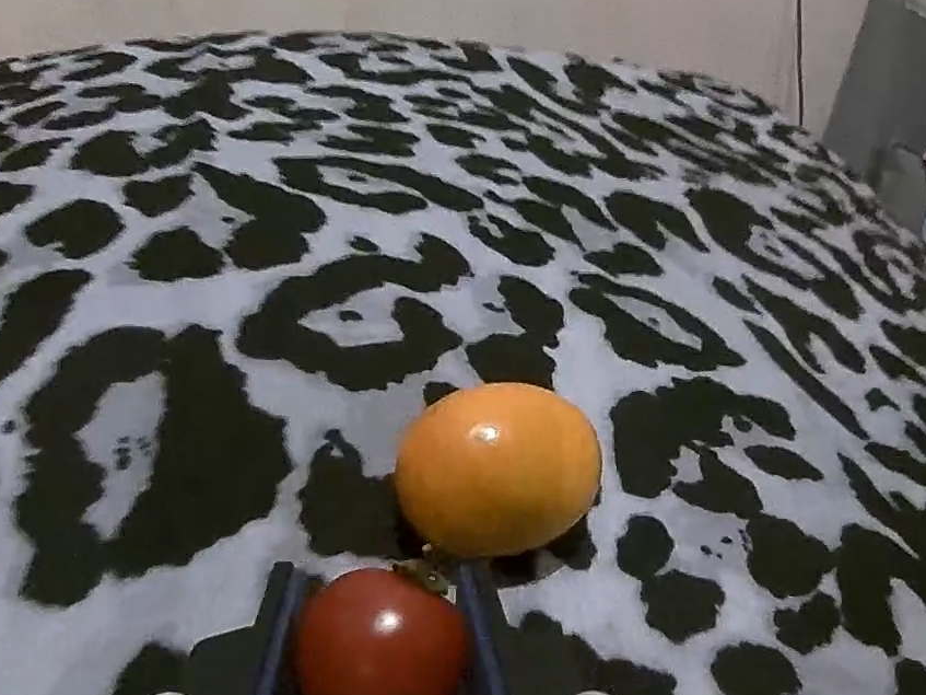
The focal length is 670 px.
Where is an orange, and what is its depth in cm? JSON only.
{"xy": [499, 464], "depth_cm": 12.9}
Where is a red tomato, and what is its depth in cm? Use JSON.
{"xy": [377, 647], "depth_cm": 10.0}
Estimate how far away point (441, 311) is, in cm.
19.4
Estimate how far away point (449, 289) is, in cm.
20.1
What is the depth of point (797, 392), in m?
0.191
